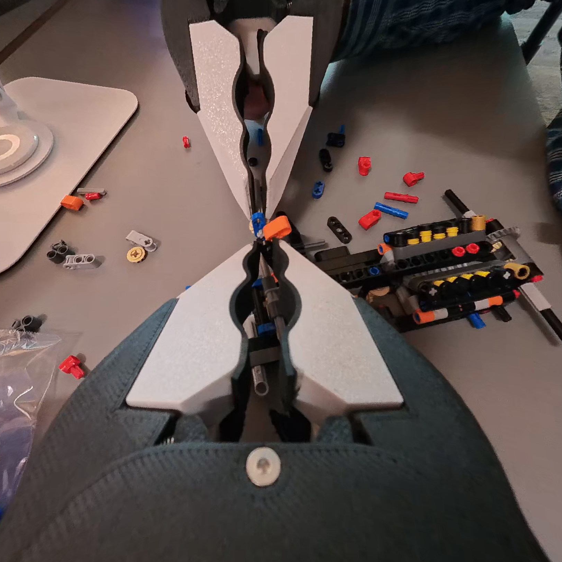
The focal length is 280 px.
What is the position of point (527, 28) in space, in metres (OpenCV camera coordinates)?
(0.497, -0.515, 0.579)

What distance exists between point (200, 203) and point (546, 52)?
0.822 m

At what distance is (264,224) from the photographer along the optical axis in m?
0.150

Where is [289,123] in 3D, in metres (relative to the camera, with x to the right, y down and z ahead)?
(0.004, -0.084, 0.145)

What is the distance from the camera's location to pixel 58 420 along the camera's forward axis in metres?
0.059

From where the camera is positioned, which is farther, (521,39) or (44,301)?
(521,39)

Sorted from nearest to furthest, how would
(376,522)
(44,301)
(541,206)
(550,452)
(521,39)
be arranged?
(376,522)
(550,452)
(44,301)
(541,206)
(521,39)

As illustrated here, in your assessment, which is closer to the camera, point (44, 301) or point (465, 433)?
point (465, 433)

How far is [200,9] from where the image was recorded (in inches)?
5.23

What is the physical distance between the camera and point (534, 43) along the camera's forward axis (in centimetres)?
57.0

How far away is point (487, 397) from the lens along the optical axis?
0.520ft

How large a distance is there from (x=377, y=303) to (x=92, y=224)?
0.216m

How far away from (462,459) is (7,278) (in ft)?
0.880

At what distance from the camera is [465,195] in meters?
0.217

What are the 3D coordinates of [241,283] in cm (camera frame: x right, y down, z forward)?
(-1.5, 0.0, 10.1)

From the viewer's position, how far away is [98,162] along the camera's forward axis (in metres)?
0.236

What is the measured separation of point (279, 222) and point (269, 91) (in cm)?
7.5

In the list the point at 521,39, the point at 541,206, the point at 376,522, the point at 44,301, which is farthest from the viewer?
the point at 521,39

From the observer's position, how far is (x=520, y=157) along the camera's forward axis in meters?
0.232

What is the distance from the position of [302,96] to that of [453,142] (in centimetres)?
16.7

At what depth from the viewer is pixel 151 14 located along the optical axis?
34.7cm

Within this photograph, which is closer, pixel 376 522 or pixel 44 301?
pixel 376 522

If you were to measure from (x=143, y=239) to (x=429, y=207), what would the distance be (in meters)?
0.211
